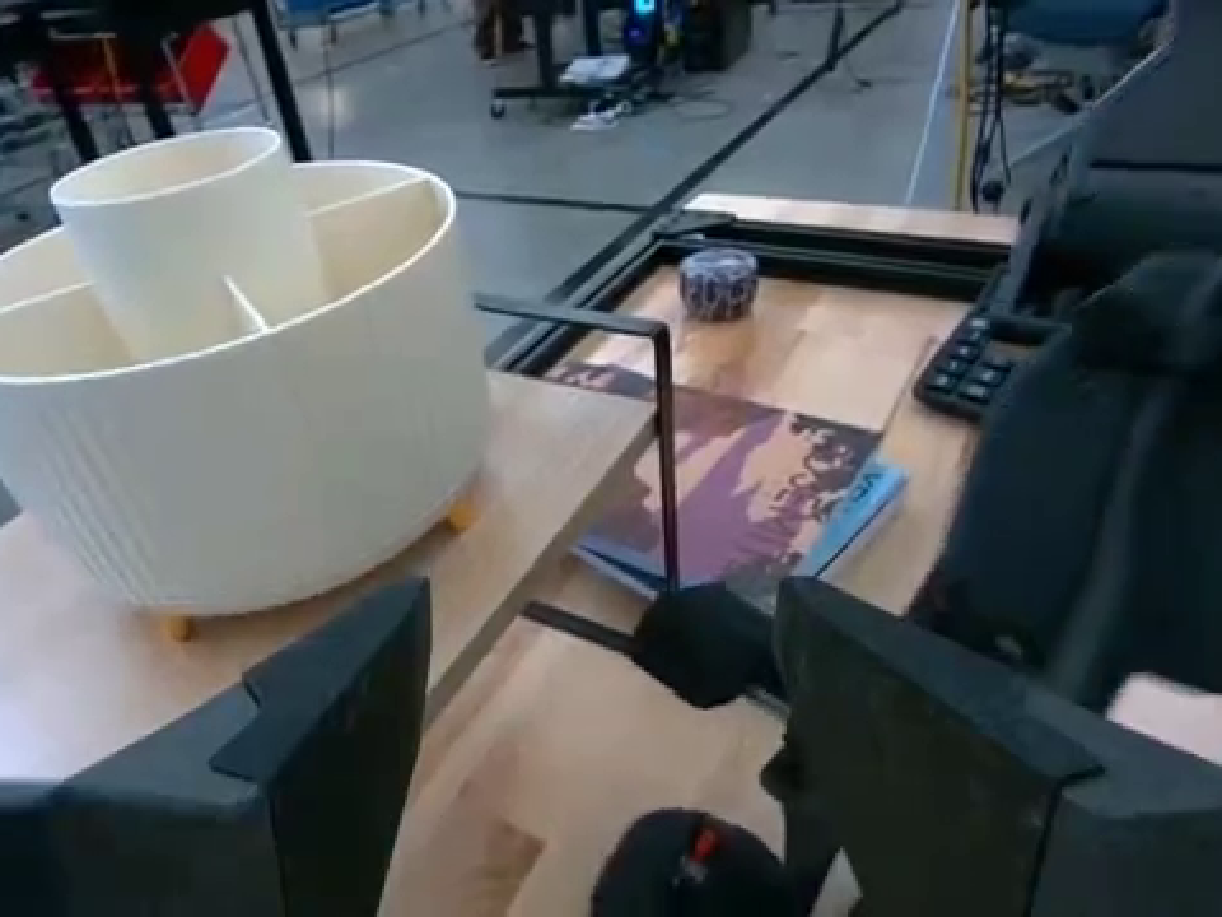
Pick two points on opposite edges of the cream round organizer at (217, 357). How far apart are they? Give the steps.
True span ≈ 14.1 cm
Opposite edges: (105, 157), (381, 561)
Span in the image = √((381 - 105)² + (561 - 157)²) = 489 px
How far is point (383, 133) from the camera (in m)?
4.17
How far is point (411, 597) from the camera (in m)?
0.10
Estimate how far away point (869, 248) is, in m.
0.71
